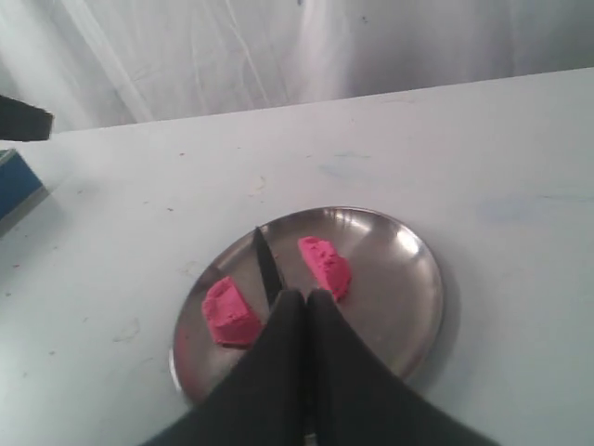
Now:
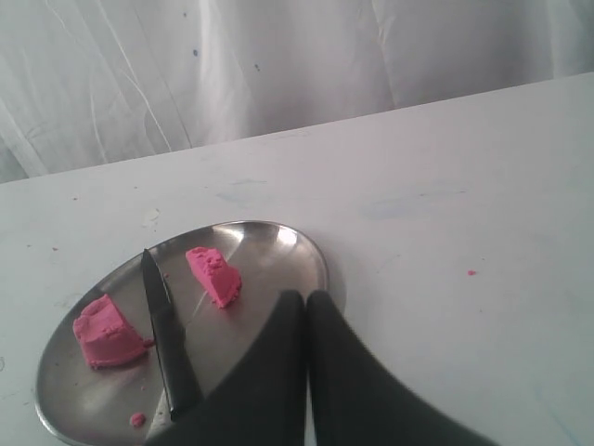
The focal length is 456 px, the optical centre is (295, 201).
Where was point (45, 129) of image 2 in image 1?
[148, 73]
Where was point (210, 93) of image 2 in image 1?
[311, 45]
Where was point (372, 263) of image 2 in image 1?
[489, 275]
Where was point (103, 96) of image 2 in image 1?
[204, 43]
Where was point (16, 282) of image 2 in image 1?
[140, 239]
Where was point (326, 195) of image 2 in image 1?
[436, 182]
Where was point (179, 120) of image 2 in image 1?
[277, 70]
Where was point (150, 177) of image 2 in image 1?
[252, 136]
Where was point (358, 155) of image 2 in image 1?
[473, 133]
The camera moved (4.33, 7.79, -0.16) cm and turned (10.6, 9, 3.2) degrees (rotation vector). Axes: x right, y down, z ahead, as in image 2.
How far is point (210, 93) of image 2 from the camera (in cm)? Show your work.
Match in image 1: (311, 45)
Lens distortion: small
Without the rotation = (311, 45) rotated by (-10.6, -9, -3.2) degrees = (234, 135)
Parallax in y = 135 − 93 = 42 px
Pixels from centre = 135 − 201 = -66 px
Depth = (focal length × move down − pixels from centre × move ahead) / parallax = (456 × 7.79 − (-66) × (-0.16)) / 42 = (3552.24 − 10.56) / 42 = 3541.68 / 42 = 84.3 cm
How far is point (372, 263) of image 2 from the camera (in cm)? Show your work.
Match in image 1: (489, 275)
Lens distortion: small
Without the rotation = (489, 275) rotated by (-10.6, -9, -3.2) degrees = (422, 350)
Parallax in y = 350 − 263 = 87 px
Pixels from centre = 350 − 201 = 149 px
Depth = (focal length × move down − pixels from centre × move ahead) / parallax = (456 × 7.79 − 149 × (-0.16)) / 87 = (3552.24 − (-23.84)) / 87 = 3576.08 / 87 = 41.1 cm
